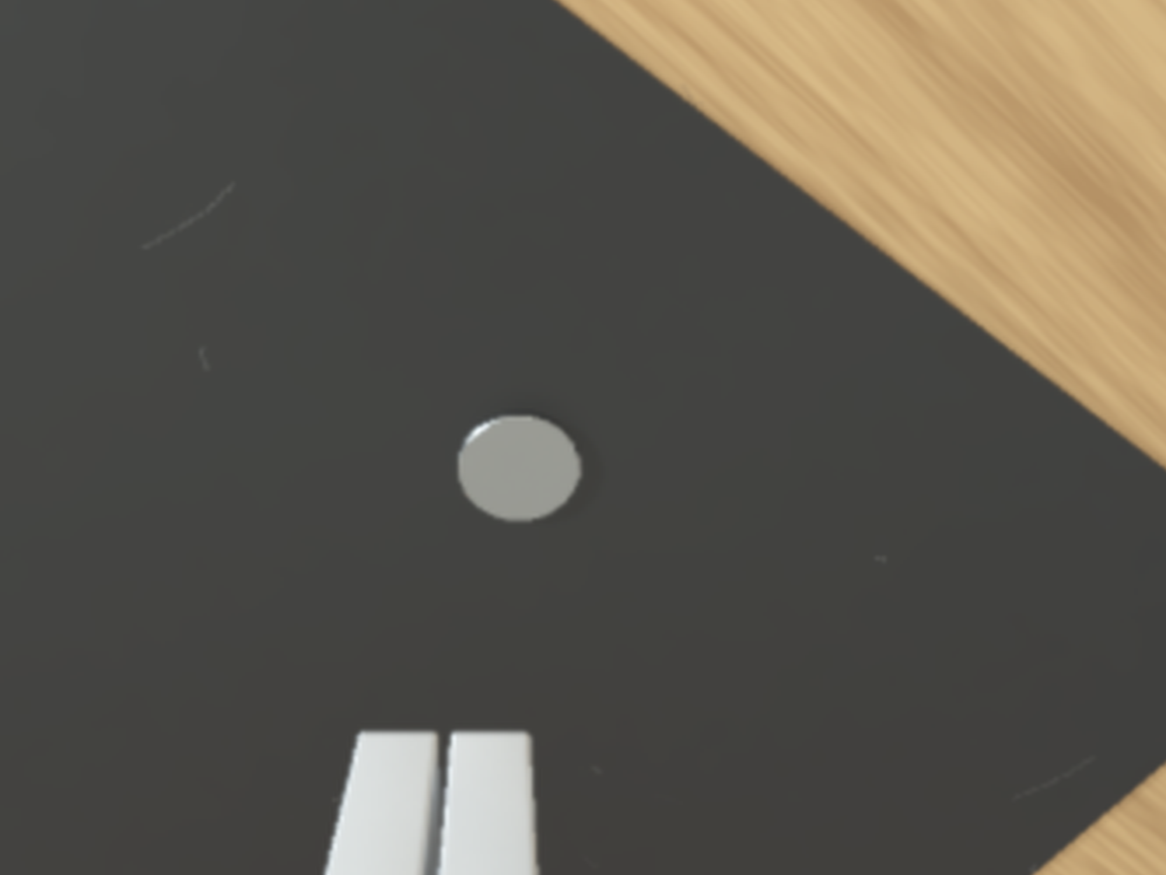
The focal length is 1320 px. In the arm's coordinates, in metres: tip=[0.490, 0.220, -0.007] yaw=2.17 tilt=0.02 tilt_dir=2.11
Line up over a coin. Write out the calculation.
Coin: at (519, 467)
Spot straight below the gripper: (476, 329)
Gap right in the image: about 0.006 m
Gap up in the image: about -0.021 m
Image right, in the arm's axes = (cos(yaw), sin(yaw)) = (cos(2.17), sin(2.17)) = (-0.564, 0.826)
Image up, in the arm's axes = (-sin(yaw), cos(yaw)) = (-0.826, -0.564)
Move = gap right * image right + gap up * image up = 0.006 * (-0.564, 0.826) + (-0.021) * (-0.826, -0.564) = (0.014, 0.017) m
Goal = tip + move = (0.490, 0.220) + (0.014, 0.017) = (0.504, 0.237) m
Length of the move = sqrt(0.014^2 + 0.017^2) = 0.022 m
Lined up before moving (within 0.02 m)? 0.022 >= 0.02, so no
